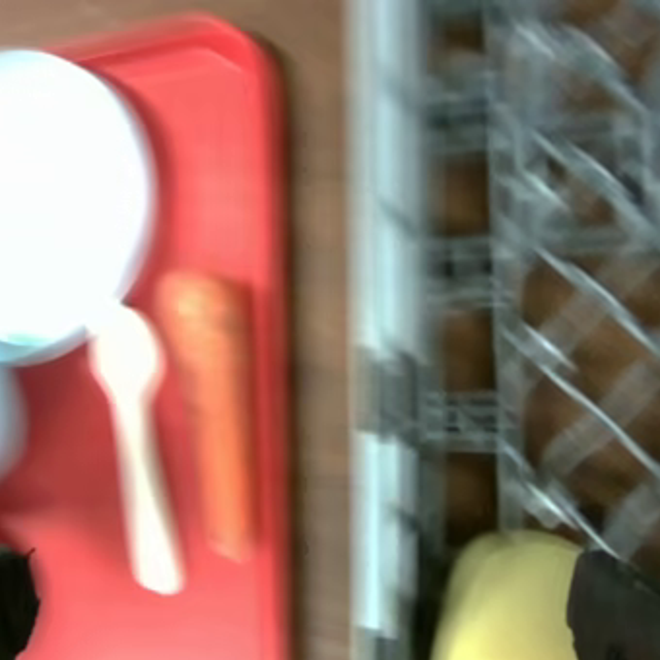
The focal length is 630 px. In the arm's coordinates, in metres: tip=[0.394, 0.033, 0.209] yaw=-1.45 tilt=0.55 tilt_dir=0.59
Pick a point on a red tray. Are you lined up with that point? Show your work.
Red tray: pixel (136, 643)
Spot straight below the gripper: (398, 470)
Gap right in the picture ~ -0.156 m
Gap up in the picture ~ -0.113 m
Picture right, in the arm's axes = (cos(yaw), sin(yaw)) = (cos(-1.45), sin(-1.45)) = (0.121, -0.993)
Picture up, in the arm's axes = (-sin(yaw), cos(yaw)) = (0.993, 0.121)
Move = gap right * picture right + gap up * picture up = -0.156 * (0.121, -0.993) + (-0.113) * (0.993, 0.121) = (-0.131, 0.141) m
New position = tip + move = (0.394, 0.033) + (-0.131, 0.141) = (0.263, 0.174) m
Distance to move = sqrt((-0.131)**2 + 0.141**2) = 0.192 m
Lined up (within 0.02 m)? 0.192 >= 0.02, so no
